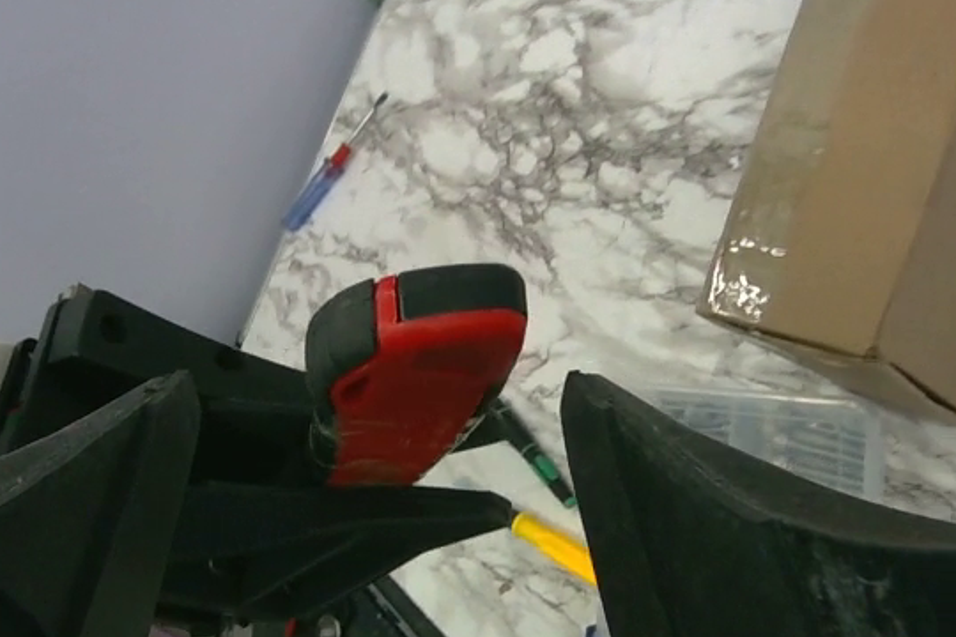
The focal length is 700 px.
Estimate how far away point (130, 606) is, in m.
0.112
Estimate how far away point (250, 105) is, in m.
0.786
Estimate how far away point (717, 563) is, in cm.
7.4
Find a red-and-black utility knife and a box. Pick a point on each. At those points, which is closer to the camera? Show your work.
Red-and-black utility knife: pixel (411, 353), depth: about 12.2 cm
Box: pixel (836, 266), depth: about 22.9 cm
Depths: 12.2 < 22.9
Closer to the camera: red-and-black utility knife
